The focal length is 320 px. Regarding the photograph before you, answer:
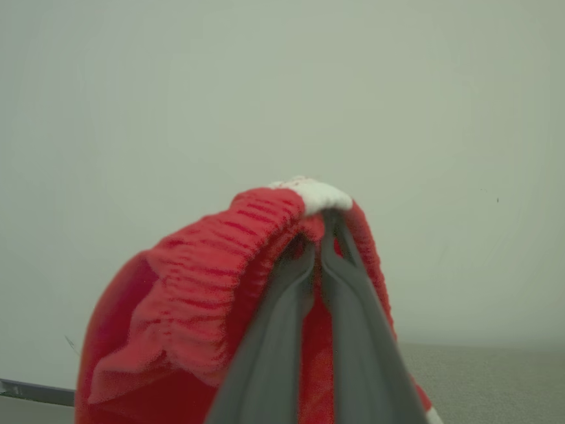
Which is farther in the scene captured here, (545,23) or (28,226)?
(28,226)

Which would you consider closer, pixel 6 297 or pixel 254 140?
pixel 254 140

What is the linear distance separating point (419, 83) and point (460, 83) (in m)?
0.066

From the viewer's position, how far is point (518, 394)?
39.3 cm

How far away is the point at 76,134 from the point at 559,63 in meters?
0.828

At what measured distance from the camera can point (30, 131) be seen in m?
0.604

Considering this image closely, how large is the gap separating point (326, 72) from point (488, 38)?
25.8 centimetres

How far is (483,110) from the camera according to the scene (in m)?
0.508

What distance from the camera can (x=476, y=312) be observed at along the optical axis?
24.11 inches

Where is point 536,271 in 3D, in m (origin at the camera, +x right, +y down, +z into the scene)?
(0.482, 0.113, 0.577)

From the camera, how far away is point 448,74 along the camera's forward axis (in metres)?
0.499

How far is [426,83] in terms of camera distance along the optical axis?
19.92 inches

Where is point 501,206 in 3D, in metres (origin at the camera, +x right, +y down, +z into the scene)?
(0.392, -0.010, 0.550)

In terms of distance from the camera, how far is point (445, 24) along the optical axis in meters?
0.477

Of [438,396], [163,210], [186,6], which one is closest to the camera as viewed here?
[438,396]

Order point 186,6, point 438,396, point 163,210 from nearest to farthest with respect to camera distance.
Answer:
point 438,396
point 186,6
point 163,210

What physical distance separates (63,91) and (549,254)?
36.42 inches

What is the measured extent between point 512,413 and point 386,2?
1.920 feet

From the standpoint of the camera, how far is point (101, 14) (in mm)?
531

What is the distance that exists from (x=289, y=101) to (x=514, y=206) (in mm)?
438

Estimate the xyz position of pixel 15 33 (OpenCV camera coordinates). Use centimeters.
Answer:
(-45.7, -30.6, 55.5)

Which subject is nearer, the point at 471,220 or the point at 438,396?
the point at 438,396

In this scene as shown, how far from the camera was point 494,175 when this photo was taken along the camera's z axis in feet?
1.760
